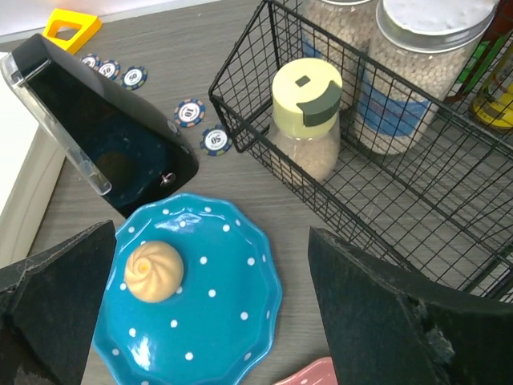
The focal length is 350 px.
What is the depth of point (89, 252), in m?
0.12
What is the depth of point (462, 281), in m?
0.29
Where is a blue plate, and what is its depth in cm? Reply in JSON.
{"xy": [194, 338], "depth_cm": 32.7}
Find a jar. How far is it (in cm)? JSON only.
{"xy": [308, 82], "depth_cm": 23.4}
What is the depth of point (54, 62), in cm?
23.8
